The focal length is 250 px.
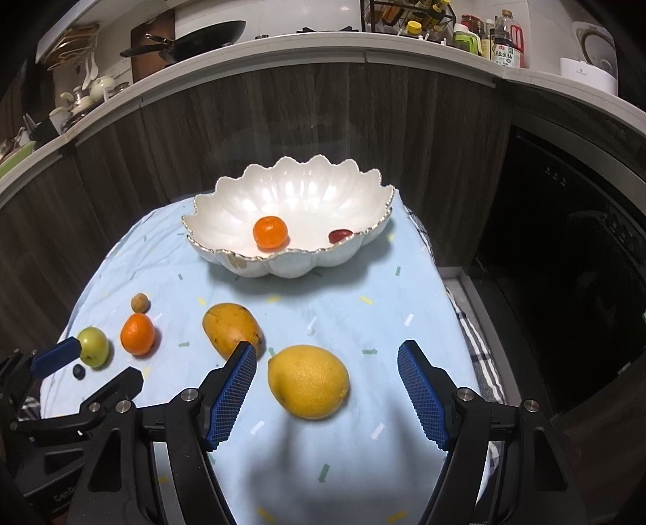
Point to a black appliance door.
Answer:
(565, 262)

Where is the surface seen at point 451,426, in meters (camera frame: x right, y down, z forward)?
(0.040, 0.047, 0.061)

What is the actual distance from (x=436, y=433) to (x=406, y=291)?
0.203 m

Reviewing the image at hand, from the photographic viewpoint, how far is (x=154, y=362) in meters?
0.209

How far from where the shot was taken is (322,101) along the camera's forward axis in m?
0.472

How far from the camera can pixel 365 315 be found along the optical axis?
0.799ft

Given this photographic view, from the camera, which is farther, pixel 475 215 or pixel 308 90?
pixel 475 215

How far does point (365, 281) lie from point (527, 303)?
1.759 ft

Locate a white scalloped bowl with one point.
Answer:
(210, 242)

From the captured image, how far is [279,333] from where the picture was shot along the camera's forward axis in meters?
0.237

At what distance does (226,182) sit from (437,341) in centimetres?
38.5

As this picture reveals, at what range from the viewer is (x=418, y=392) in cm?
8.8

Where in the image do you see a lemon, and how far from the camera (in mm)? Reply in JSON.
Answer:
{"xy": [309, 381], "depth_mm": 152}

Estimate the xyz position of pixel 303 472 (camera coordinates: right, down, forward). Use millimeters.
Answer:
(-17, 142, 140)

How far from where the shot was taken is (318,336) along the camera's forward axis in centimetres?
23.1

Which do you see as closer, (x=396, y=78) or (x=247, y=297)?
(x=247, y=297)

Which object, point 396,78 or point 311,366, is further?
point 396,78

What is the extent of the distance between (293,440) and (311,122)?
0.605 m

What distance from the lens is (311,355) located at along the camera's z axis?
167mm

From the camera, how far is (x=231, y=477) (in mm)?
135
